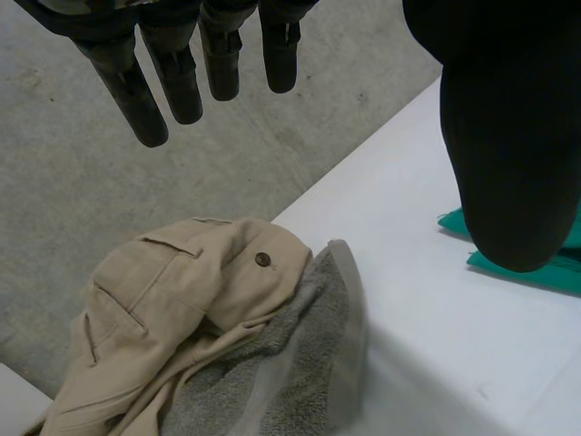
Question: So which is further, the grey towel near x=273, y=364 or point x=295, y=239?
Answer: point x=295, y=239

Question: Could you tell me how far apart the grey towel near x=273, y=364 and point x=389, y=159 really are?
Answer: 37.1 cm

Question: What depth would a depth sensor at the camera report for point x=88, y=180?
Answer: 56.9 cm

